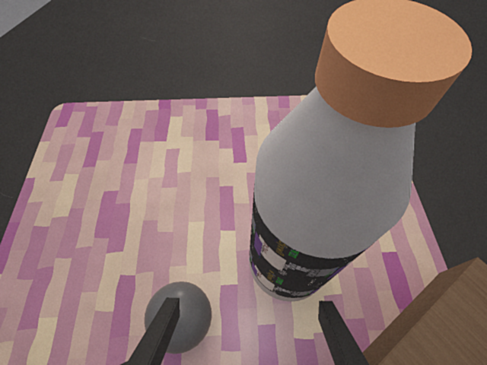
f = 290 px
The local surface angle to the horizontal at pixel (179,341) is 50 degrees.
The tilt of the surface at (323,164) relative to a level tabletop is 66 degrees.
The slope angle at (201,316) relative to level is 52 degrees.
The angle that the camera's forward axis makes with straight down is 30 degrees.
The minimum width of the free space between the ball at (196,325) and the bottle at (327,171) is 0.033 meters.
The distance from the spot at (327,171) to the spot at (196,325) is 0.126 meters.
